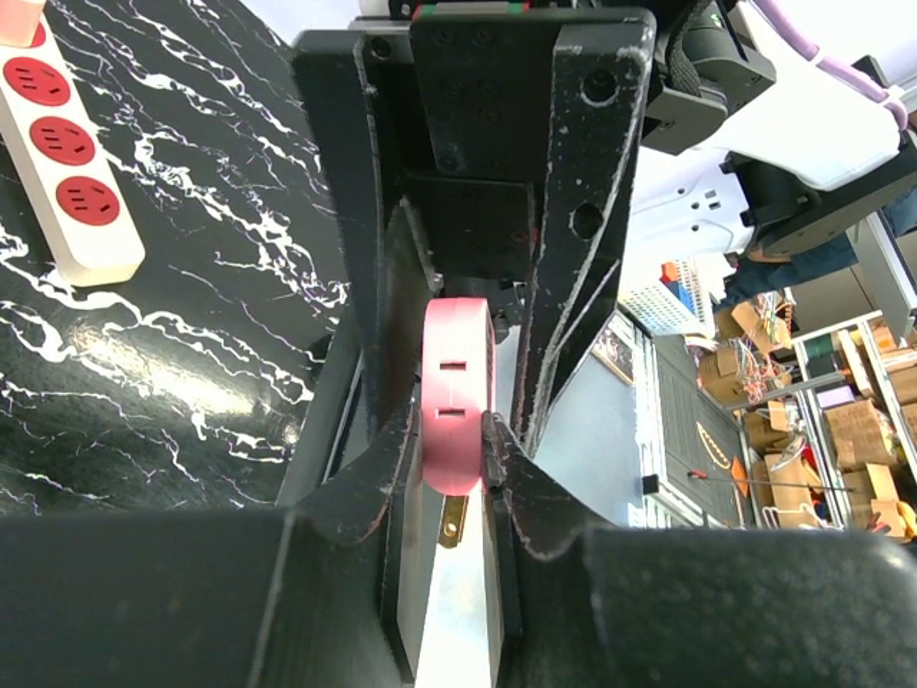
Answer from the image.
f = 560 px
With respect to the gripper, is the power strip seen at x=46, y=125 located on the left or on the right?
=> left
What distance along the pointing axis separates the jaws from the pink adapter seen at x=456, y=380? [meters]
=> about 0.009 m
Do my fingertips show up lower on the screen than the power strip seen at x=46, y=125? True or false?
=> true
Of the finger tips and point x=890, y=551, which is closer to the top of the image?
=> the finger tips
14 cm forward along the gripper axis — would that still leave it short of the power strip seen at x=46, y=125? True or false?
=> true
